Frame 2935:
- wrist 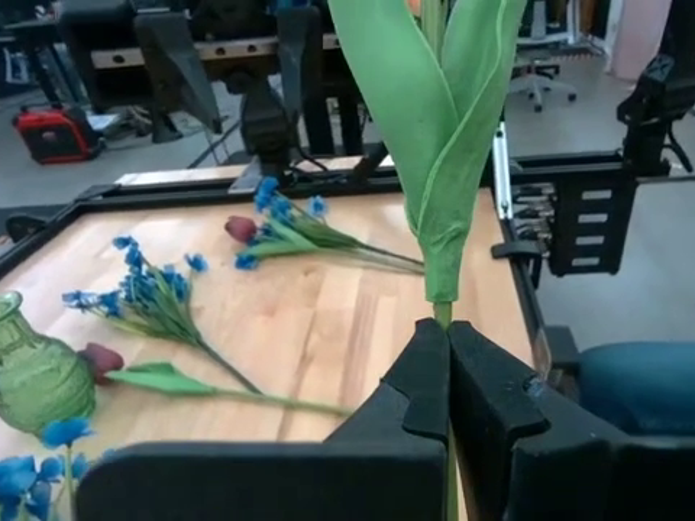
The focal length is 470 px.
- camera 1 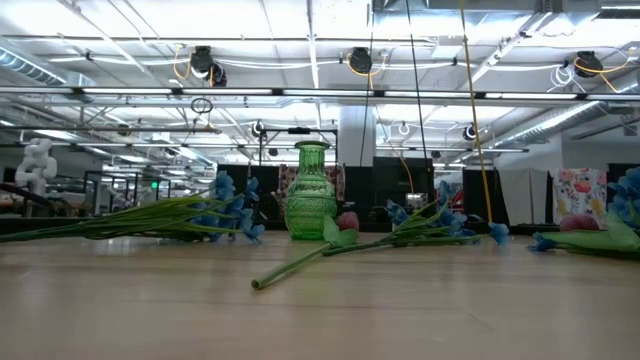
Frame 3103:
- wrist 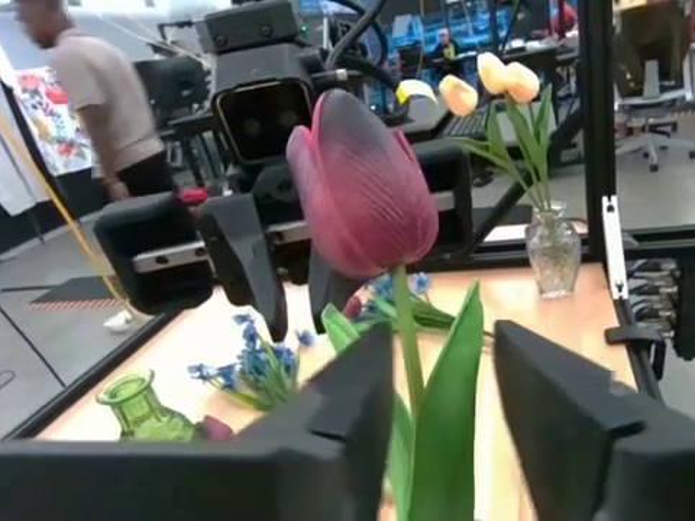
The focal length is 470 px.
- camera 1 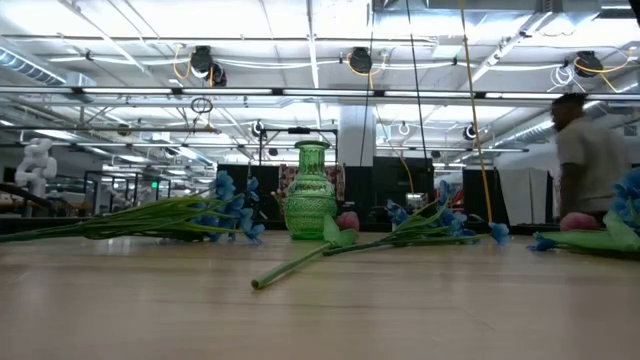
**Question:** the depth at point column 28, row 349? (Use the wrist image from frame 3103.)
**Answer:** 3183 mm

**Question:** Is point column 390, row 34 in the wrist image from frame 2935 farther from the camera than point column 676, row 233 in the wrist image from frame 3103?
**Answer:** nope

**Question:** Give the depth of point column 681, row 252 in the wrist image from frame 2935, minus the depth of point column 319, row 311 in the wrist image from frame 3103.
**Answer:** 1648 mm

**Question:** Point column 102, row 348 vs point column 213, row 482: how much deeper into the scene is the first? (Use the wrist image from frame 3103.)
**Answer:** 2913 mm

